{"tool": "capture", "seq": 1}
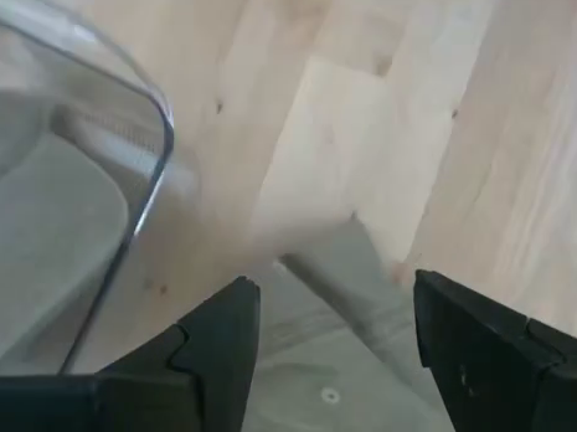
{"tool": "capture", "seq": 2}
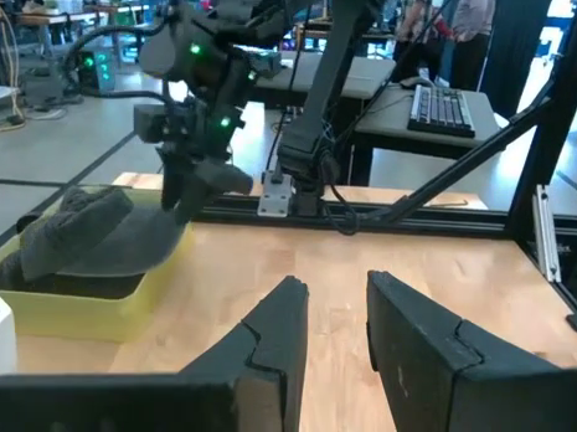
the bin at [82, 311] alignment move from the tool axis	left by 9 inches / down by 7 inches
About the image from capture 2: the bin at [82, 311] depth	17 inches
